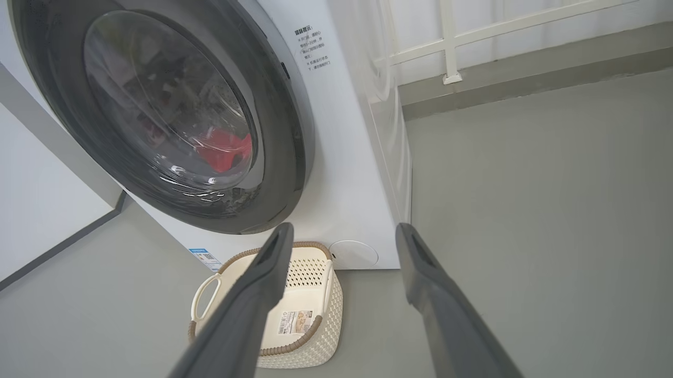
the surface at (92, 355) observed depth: 66.6cm.
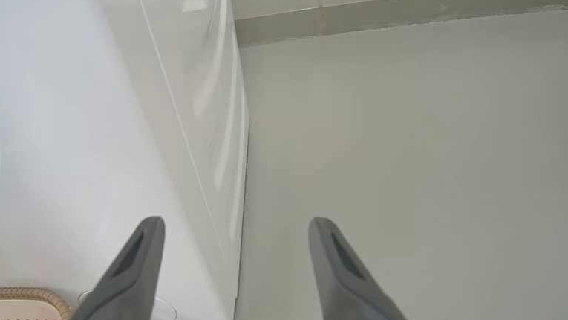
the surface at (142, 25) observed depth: 18.5cm.
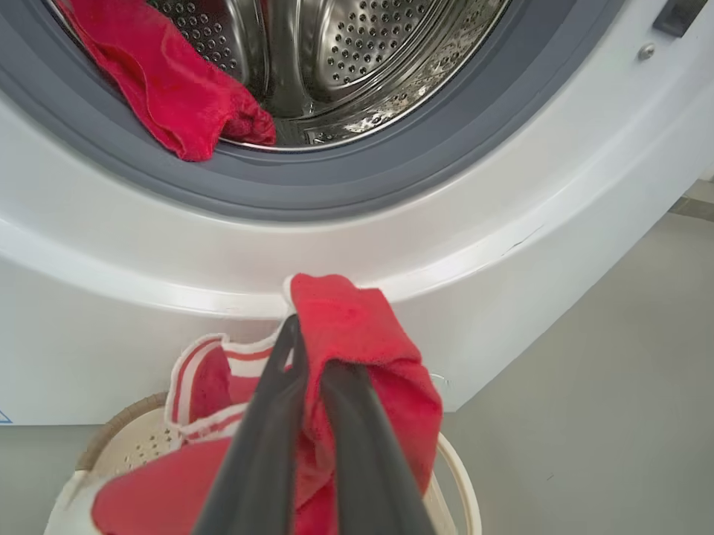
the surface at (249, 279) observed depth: 25.5cm.
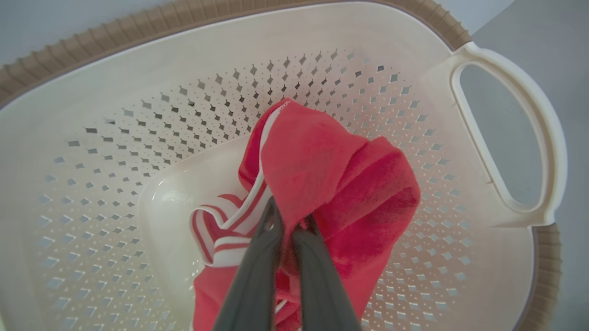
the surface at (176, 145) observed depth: 18.0cm.
